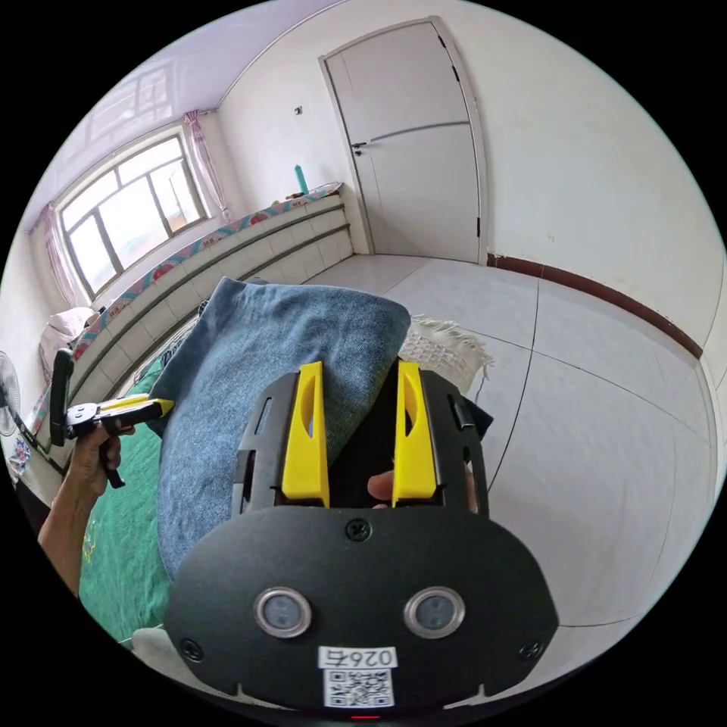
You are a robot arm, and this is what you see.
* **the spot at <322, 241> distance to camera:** 6.7 feet.
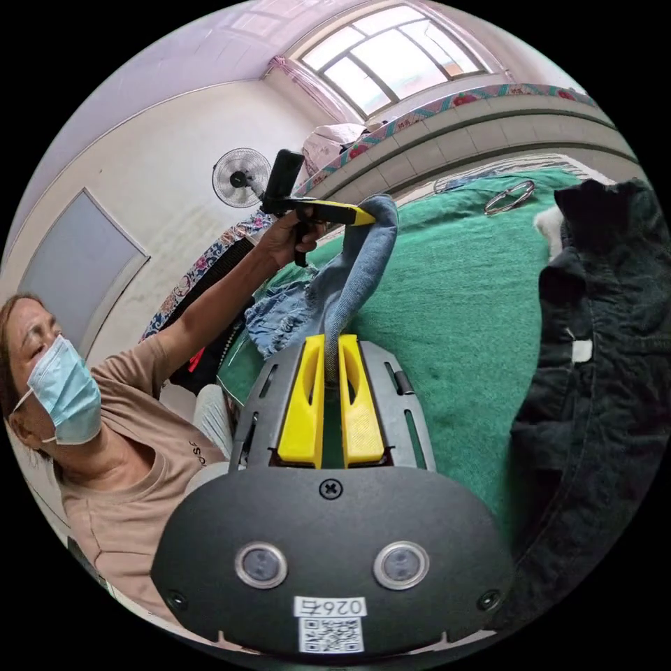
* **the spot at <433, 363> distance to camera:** 0.8 feet.
